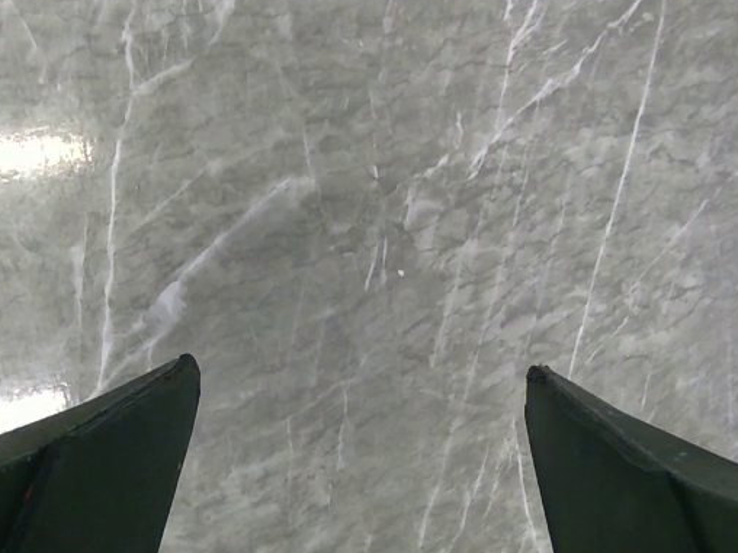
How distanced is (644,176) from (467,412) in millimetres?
198

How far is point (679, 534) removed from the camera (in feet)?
0.229

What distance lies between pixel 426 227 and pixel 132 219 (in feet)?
0.494

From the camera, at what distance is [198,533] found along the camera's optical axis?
289 mm

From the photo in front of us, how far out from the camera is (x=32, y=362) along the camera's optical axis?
0.826 feet

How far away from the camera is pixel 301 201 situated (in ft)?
0.952

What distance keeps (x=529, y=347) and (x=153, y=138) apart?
246mm

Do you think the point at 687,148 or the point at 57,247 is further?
the point at 687,148

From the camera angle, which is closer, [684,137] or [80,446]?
[80,446]

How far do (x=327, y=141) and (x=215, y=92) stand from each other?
0.058m

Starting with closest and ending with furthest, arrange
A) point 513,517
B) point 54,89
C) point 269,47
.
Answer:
point 54,89 < point 269,47 < point 513,517

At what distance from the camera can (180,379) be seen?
137 mm

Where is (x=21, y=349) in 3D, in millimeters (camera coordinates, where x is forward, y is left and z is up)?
(250, 153, -32)

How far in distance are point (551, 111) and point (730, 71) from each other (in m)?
0.160

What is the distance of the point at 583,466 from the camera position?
0.104 m

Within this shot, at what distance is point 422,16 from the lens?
303 millimetres

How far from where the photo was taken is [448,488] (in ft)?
1.138

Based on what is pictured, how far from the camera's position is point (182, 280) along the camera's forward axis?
27.2 cm

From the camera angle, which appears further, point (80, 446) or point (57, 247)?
point (57, 247)

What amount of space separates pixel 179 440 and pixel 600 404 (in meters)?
0.096

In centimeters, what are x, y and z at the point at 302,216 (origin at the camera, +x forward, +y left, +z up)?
(29.1, 3.3, 3.0)

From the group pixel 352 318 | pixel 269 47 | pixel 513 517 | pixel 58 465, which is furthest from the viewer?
pixel 513 517

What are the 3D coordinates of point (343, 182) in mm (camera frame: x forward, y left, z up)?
(297, 13, 48)
